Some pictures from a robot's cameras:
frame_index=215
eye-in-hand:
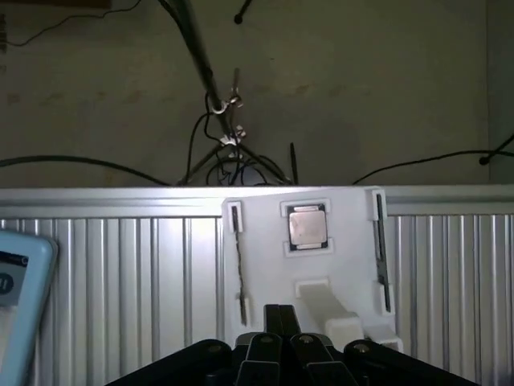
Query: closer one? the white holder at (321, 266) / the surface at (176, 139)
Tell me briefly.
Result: The white holder at (321, 266), it seems.
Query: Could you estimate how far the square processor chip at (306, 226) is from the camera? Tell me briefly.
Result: About 366 mm from the camera.
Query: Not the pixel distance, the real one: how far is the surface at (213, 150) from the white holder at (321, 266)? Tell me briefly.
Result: It comes to 608 mm.
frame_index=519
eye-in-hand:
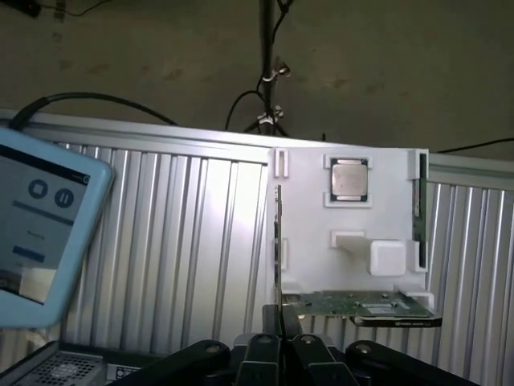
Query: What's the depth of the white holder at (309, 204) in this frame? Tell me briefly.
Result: It's roughly 395 mm from the lens.
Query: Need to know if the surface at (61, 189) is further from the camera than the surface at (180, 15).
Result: no
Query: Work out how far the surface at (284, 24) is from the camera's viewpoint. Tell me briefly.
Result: Somewhere near 1295 mm.
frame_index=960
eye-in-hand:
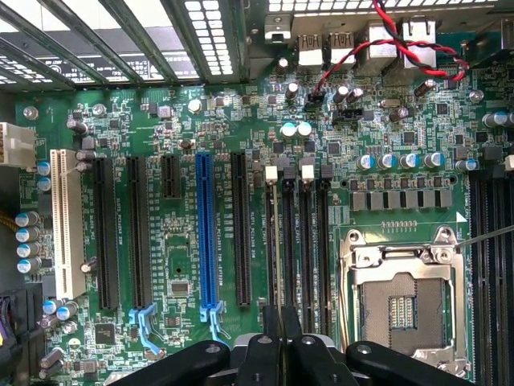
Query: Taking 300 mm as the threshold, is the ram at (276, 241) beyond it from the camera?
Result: no
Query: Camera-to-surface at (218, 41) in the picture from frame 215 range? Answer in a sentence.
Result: The surface at (218, 41) in the picture from frame 215 sits about 1267 mm away.
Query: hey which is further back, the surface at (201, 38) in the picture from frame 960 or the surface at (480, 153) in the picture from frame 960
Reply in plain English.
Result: Looks like the surface at (480, 153) in the picture from frame 960.
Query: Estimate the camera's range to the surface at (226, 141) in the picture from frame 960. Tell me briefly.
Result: Around 193 mm.
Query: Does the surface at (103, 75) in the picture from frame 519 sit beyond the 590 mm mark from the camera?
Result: yes
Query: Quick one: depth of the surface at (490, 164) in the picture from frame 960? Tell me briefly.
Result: Around 189 mm.
